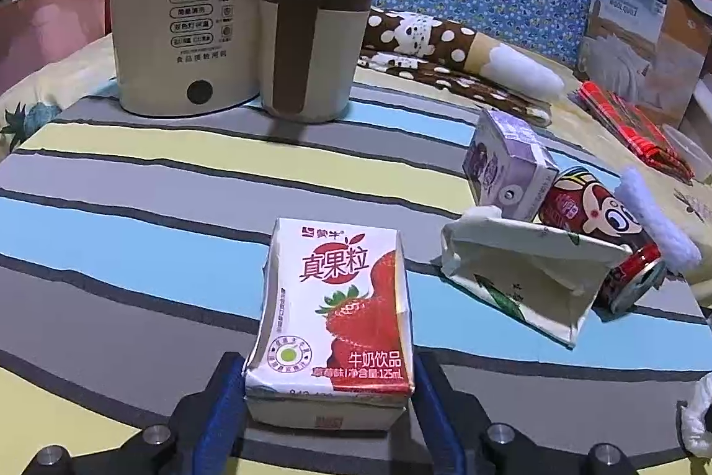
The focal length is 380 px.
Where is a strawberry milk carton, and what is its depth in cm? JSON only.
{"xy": [329, 362], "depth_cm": 11.2}
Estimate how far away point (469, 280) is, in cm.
18.2
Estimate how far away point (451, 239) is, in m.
0.178
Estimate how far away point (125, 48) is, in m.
0.235
